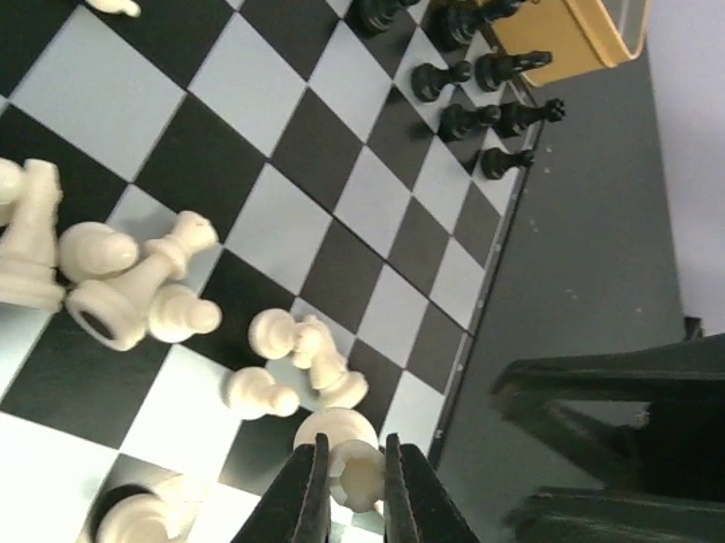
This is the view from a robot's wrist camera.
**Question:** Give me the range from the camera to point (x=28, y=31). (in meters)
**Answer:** 0.122 meters

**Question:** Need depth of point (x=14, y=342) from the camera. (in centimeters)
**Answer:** 11.8 centimeters

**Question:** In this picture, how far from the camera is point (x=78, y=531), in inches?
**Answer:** 5.0 inches

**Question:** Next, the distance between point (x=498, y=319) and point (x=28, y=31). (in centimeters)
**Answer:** 24.3 centimeters

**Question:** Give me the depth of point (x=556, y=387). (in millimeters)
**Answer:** 136 millimeters

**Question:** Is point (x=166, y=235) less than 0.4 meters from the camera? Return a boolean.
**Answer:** true

